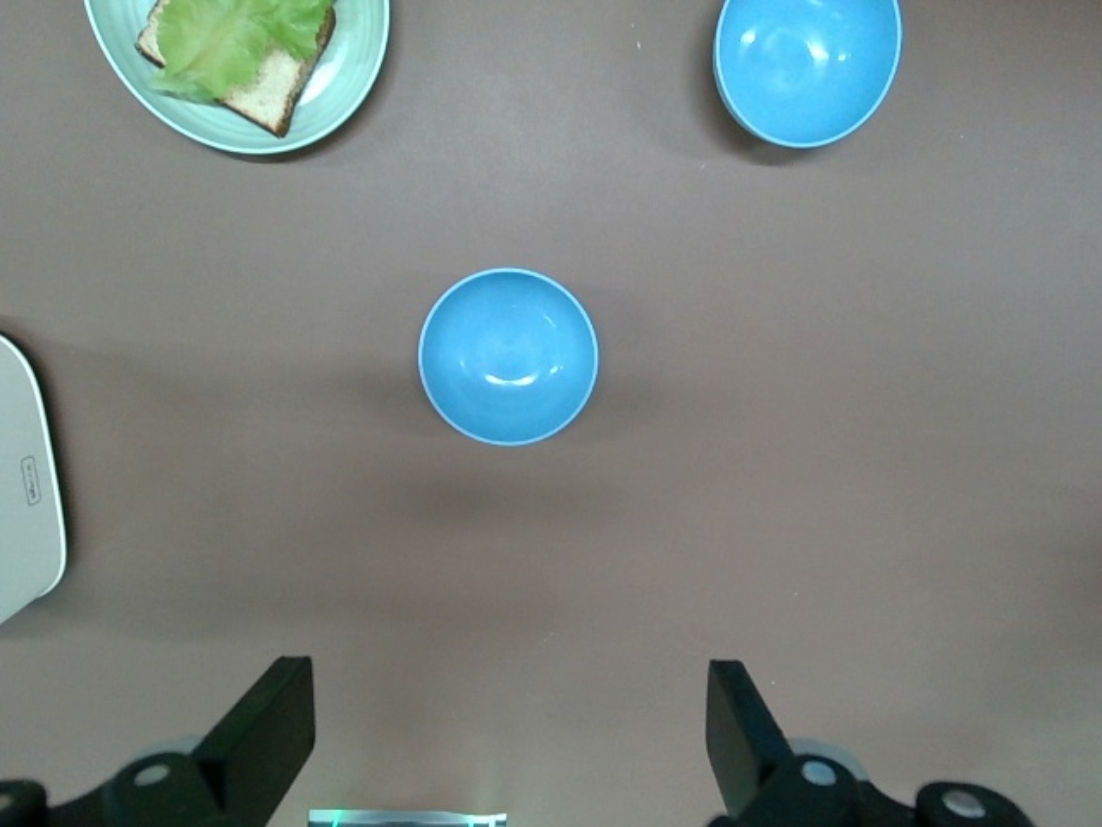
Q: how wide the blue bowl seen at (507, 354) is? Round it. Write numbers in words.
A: five inches
